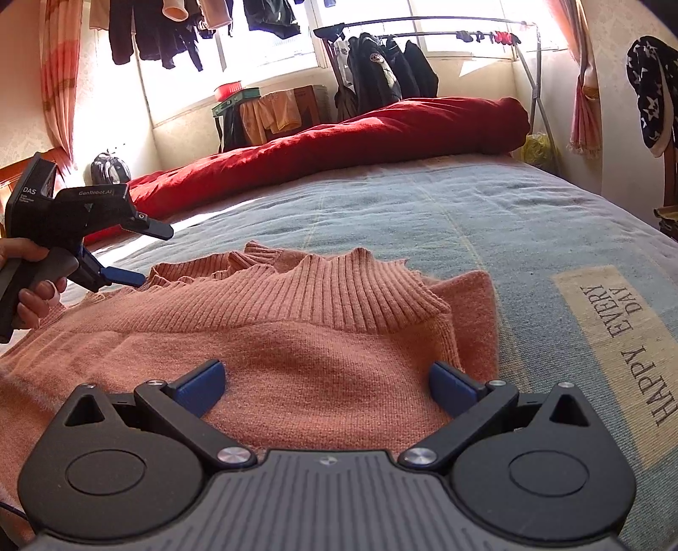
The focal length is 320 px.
Estimate the camera's range to the spot at (526, 314). Answer: 17.2 centimeters
How far does the camera sit from the spot at (282, 83)? Answer: 199.6 centimeters
The spot at (172, 136) closer than the spot at (489, 402)? Reply YES or NO. Answer: NO
Where along the depth axis is the spot at (314, 107), counting from the camera? Answer: 164.5 centimeters
What's the z-distance of the spot at (370, 297) from the camera? Answer: 18.4 centimeters
30 centimeters — is the spot at (552, 372) closer than that to the camera? Reply YES or NO. Answer: YES
I want to know how far the spot at (282, 83) is from the spot at (370, 297). Answer: 242.7 centimeters
